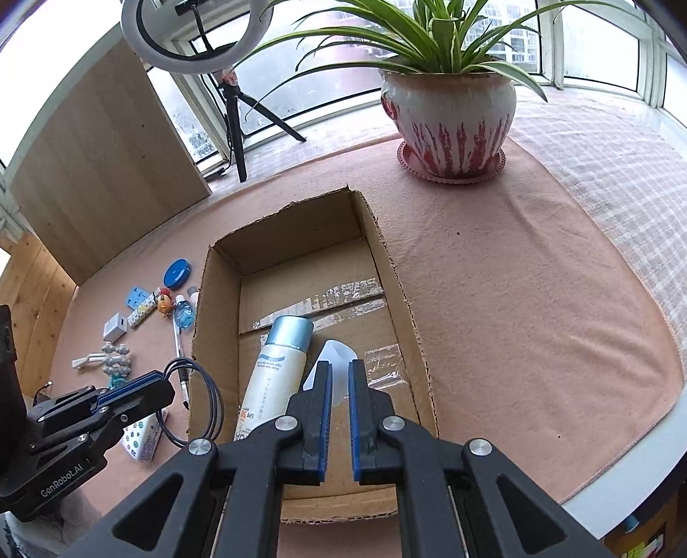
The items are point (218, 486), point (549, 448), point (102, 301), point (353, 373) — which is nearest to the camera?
point (218, 486)

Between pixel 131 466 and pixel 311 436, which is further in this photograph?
pixel 131 466

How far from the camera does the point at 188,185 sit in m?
0.47

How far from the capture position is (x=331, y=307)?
0.26 metres

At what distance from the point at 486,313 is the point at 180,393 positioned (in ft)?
1.07

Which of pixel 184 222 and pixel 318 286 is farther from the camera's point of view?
pixel 184 222

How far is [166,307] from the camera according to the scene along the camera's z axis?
31.7 cm

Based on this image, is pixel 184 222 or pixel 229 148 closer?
pixel 184 222

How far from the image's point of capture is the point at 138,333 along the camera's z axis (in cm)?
33.4

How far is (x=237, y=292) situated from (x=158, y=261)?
9.77 inches

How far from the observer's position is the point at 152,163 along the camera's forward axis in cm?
41.9

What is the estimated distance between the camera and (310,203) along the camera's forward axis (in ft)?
0.87

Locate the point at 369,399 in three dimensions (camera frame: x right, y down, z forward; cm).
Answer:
(0.9, 4.1, 9.0)

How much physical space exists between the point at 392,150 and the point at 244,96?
0.923 feet

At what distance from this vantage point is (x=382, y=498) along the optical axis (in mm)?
140

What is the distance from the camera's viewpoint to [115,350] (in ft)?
0.94

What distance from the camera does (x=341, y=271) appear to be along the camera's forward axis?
27.9 centimetres

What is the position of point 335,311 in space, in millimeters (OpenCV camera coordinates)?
(-8, 30, 256)

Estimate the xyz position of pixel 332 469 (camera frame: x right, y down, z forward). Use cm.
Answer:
(-0.8, 14.3, 17.5)

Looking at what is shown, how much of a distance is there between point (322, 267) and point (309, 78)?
1.555 feet

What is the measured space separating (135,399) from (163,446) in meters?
0.17

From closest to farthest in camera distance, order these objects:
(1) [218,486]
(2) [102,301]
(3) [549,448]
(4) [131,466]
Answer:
(1) [218,486] → (3) [549,448] → (4) [131,466] → (2) [102,301]

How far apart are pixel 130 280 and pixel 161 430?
12.99 inches
